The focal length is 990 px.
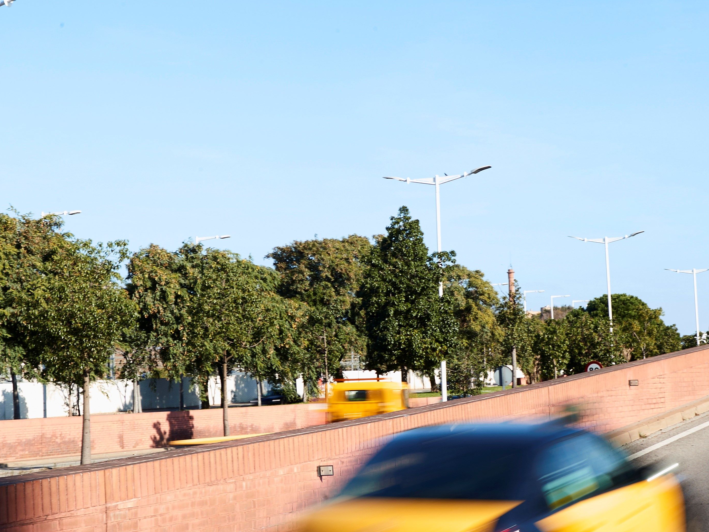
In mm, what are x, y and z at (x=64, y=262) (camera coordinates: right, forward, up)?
(-10207, 35160, 97)

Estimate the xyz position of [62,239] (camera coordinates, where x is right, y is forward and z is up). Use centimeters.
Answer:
(-1284, 4384, 113)

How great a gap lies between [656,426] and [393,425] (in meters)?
8.01

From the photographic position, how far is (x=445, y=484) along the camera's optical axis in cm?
578

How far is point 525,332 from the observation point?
7105 centimetres

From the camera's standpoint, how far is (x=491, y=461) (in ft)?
19.4

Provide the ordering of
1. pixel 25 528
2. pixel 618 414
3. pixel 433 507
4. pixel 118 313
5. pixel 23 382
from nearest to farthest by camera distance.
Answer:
pixel 433 507
pixel 25 528
pixel 618 414
pixel 118 313
pixel 23 382

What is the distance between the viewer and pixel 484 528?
206 inches

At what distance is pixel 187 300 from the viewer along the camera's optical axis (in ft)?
152

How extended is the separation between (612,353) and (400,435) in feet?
173

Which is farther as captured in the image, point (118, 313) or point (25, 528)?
point (118, 313)

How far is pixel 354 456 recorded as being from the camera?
10.7m

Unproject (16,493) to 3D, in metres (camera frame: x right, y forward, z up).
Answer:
(-2.22, 6.50, -1.49)

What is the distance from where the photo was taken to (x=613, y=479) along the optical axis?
6455 millimetres

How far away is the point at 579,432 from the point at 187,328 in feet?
118

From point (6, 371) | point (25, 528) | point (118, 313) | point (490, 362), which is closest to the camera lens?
point (25, 528)

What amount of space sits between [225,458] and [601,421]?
29.9ft

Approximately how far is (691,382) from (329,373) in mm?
48577

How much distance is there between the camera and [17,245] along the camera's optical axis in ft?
145

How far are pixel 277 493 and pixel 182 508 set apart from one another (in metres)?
1.44

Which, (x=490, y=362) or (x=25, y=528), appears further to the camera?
(x=490, y=362)

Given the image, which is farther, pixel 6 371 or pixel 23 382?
pixel 23 382

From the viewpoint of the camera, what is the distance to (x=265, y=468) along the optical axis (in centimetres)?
926
